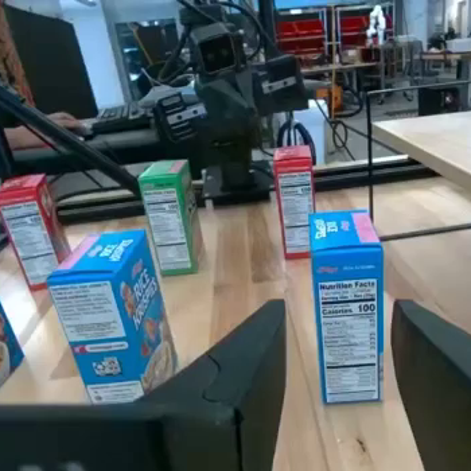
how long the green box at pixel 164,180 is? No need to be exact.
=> Roughly 133 millimetres at its longest.
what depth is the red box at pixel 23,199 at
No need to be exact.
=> Its depth is about 480 millimetres.
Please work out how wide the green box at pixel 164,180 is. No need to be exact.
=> 58 millimetres or so.
